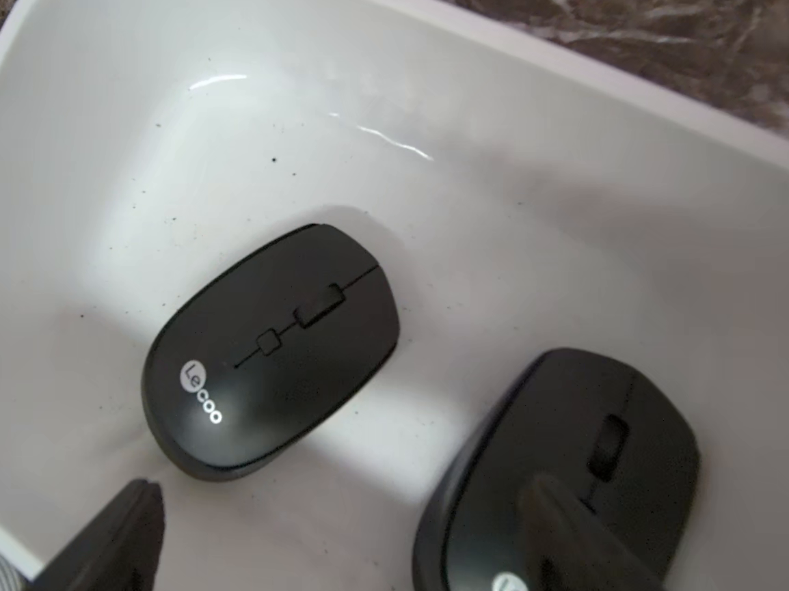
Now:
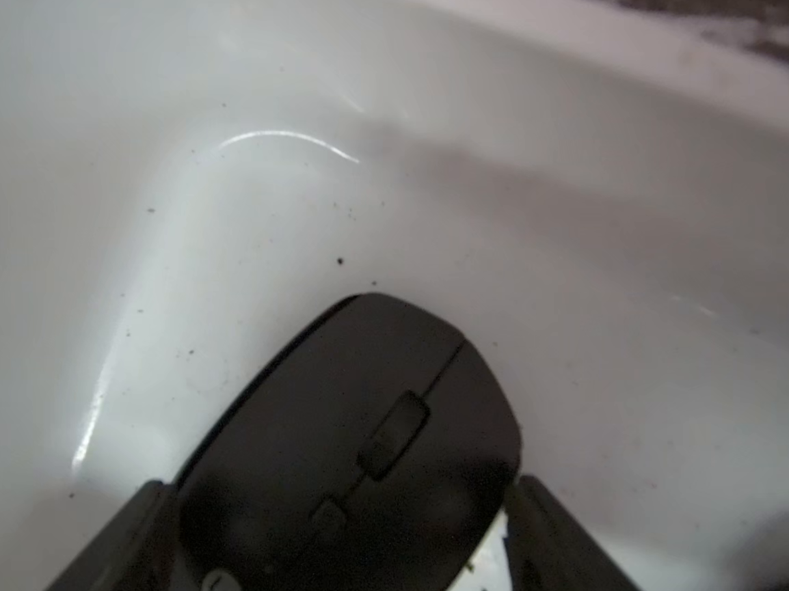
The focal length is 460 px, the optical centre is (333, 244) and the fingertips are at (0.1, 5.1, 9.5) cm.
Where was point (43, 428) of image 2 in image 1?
[70, 258]
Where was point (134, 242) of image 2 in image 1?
[145, 144]
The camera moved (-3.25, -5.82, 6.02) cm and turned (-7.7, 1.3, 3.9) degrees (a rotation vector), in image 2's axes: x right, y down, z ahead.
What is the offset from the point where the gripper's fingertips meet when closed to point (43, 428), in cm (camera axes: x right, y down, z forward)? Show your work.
Same point in image 1: (70, 258)
Lens distortion: small
Without the rotation = (70, 258) rotated by (7.7, -1.3, -3.9) degrees = (55, 214)
Parallax in y = 214 − 428 = -214 px
Pixels from centre = 214 − 244 = -30 px
Depth = (focal length × move down − pixels from centre × move ahead) ÷ parallax = (460 × (-5.82) − (-30) × 6.02) ÷ (-214) = (-2677.2 − (-180.6)) ÷ (-214) = -2496.6 ÷ (-214) = 11.7 cm
Right of the camera ≈ -7.4 cm
Down from the camera ≈ 4.4 cm
Offset = (right, down, depth) − fingertips = (-7.4, 4.4, 11.7) − (0.1, 5.1, 9.5) = (-7.5, -0.7, 2.2) cm
Is that point where the fingertips would close? no
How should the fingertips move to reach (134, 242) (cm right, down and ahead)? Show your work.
Same point in image 1: (145, 144)
Lens distortion: small
Without the rotation = (145, 144) rotated by (7.7, -1.3, -3.9) degrees = (116, 90)
Parallax in y = 90 − 242 = -152 px
Pixels from centre = 90 − 244 = -154 px
Depth = (focal length × move down − pixels from centre × move ahead) ÷ parallax = (460 × (-5.82) − (-154) × 6.02) ÷ (-152) = (-2677.2 − (-927.08)) ÷ (-152) = -1750.12 ÷ (-152) = 11.5 cm
Right of the camera = (x − centre x) × depth ÷ focal length = (134 − 333) × 11.5 ÷ 460 = -5.0 cm
Down from the camera = (y − centre y) × depth ÷ focal length = (242 − 244) × 11.5 ÷ 460 = -0.1 cm
Offset = (right, down, depth) − fingertips = (-5.0, -0.1, 11.5) − (0.1, 5.1, 9.5) = (-5.1, -5.2, 2.0) cm
Is that point where the fingertips would close? no
